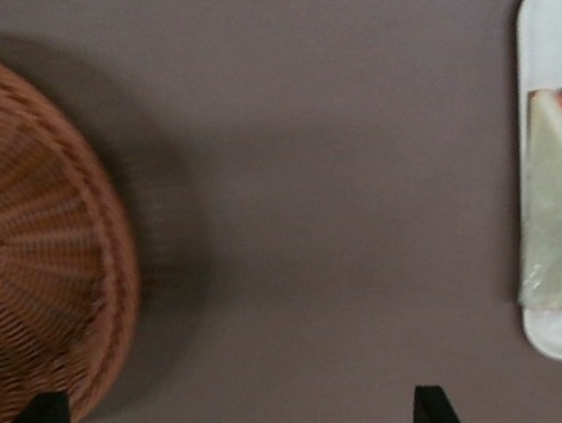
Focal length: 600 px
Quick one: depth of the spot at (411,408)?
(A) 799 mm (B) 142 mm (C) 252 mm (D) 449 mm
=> (D)
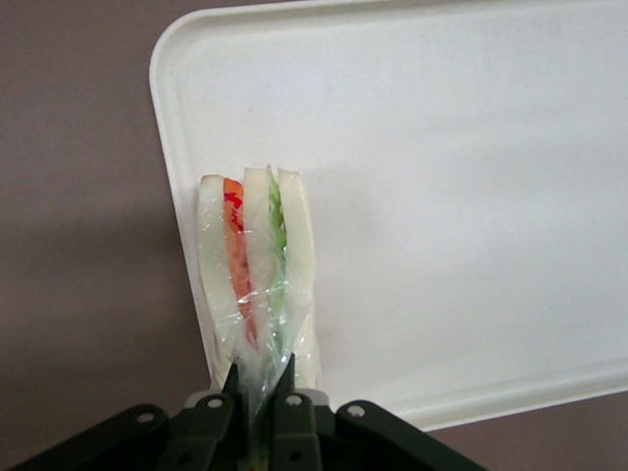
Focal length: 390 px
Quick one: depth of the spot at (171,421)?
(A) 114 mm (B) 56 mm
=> (A)
